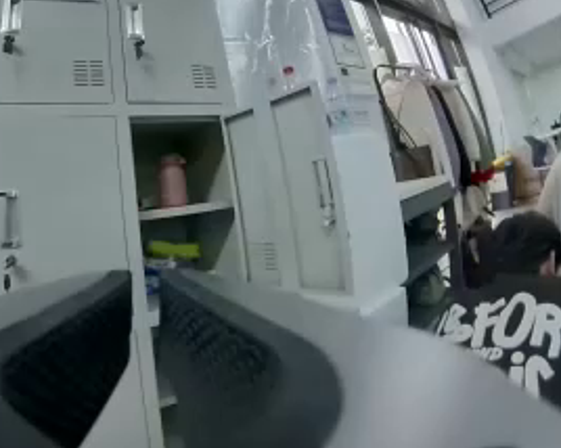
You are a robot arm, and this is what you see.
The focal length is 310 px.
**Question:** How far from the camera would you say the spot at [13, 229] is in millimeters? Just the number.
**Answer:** 443

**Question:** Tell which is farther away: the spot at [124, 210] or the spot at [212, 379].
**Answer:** spot at [124, 210]

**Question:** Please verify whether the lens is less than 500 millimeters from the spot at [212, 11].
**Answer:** no

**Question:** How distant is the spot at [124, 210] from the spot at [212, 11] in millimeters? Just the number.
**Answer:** 603

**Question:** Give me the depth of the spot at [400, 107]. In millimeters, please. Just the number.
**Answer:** 2214

